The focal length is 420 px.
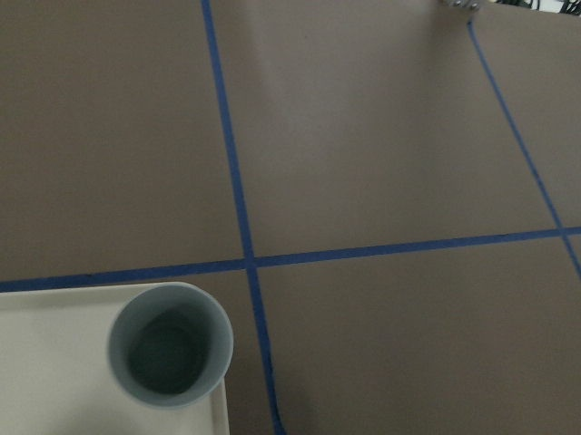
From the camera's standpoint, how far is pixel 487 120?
502 mm

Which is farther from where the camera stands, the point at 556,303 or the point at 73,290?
the point at 556,303

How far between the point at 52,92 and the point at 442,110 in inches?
15.95

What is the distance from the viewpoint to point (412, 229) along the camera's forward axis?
42.3 cm

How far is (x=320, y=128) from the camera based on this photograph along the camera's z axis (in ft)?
1.433

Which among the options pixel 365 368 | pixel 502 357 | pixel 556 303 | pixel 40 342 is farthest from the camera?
pixel 556 303

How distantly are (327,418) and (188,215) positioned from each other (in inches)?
8.09

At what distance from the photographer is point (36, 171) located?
35.1cm

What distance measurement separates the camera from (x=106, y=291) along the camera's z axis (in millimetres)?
331

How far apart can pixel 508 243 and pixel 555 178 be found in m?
0.121

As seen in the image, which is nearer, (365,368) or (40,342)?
(40,342)

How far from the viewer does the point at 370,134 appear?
1.478 ft

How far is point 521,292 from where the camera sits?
17.04 inches

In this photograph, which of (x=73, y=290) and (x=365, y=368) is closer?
(x=73, y=290)

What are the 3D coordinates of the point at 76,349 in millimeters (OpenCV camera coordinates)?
(-158, 96, 311)

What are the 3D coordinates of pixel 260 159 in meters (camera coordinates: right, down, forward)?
(-0.030, -0.058, 0.406)

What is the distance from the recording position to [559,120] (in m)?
0.534

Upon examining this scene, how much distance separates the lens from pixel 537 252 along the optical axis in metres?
0.453

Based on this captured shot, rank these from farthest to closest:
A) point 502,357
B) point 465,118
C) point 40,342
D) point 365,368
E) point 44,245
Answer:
point 465,118 → point 502,357 → point 365,368 → point 44,245 → point 40,342

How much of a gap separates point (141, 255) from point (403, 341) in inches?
9.53

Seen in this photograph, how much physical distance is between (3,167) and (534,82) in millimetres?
604

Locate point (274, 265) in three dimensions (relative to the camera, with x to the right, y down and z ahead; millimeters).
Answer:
(-14, 41, 374)

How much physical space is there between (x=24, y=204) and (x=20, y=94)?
105 millimetres
